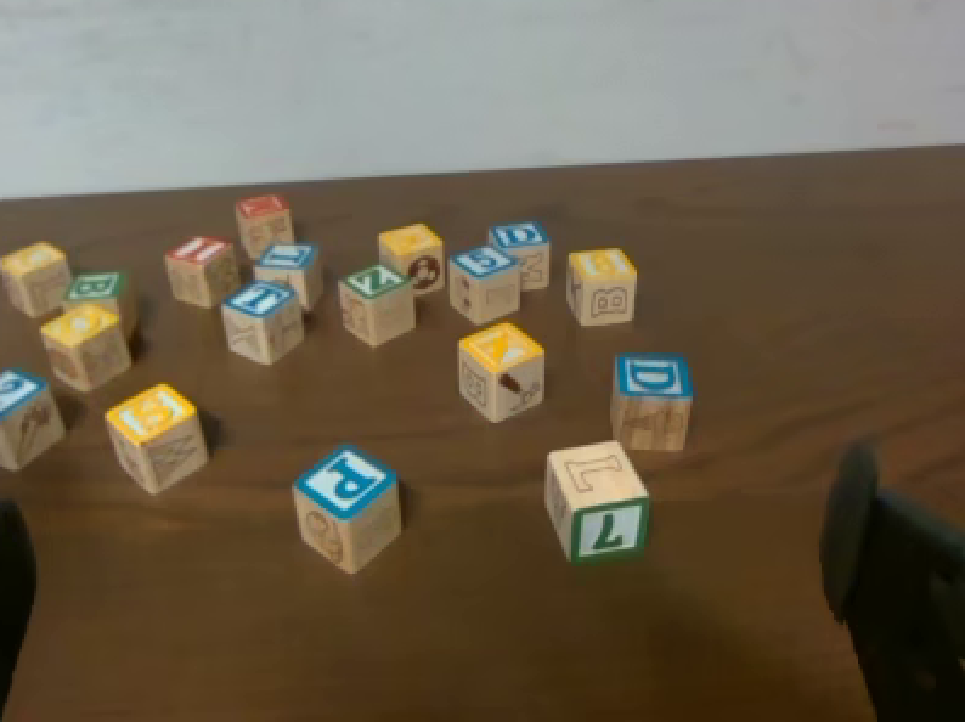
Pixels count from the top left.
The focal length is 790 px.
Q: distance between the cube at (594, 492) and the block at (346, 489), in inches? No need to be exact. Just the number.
4
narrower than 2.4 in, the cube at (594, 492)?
Yes.
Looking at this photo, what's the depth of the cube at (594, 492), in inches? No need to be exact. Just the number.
11
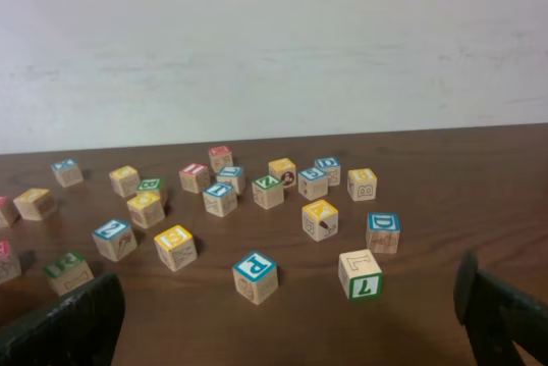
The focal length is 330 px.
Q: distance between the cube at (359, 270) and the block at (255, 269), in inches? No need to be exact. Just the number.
4
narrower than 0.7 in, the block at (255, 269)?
No.
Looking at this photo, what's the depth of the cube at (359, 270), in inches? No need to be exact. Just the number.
11
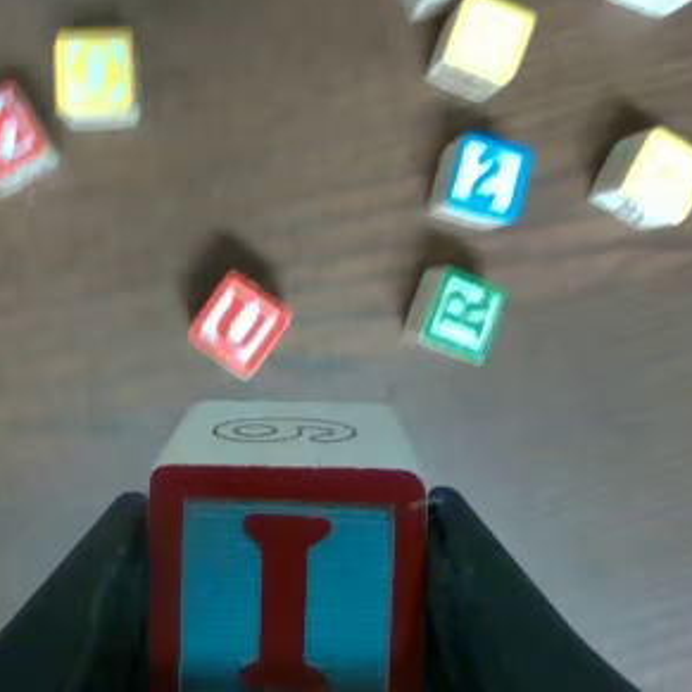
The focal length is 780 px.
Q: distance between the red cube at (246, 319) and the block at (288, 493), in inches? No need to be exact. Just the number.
9
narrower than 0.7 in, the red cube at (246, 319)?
No.
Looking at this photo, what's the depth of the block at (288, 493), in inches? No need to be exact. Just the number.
3
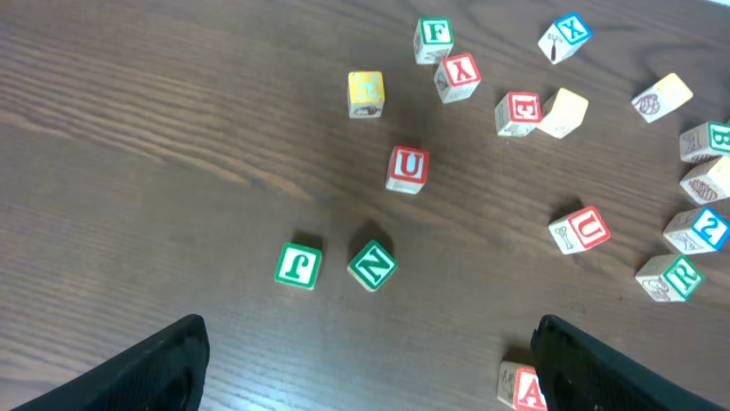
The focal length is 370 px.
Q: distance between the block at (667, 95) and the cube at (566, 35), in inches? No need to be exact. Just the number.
4
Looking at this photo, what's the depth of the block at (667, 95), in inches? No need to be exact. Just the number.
14
